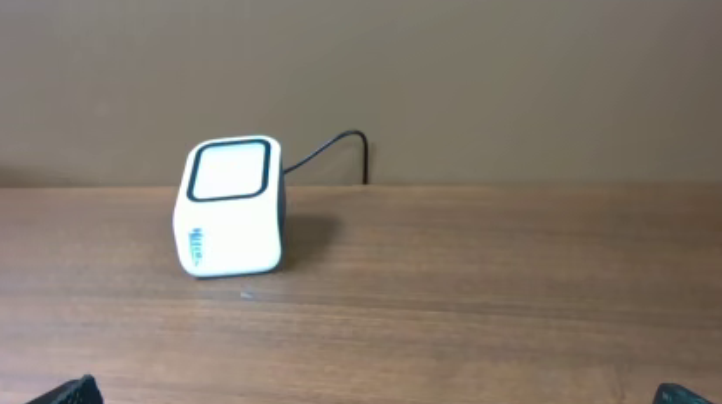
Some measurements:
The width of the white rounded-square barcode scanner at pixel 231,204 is 92 mm.
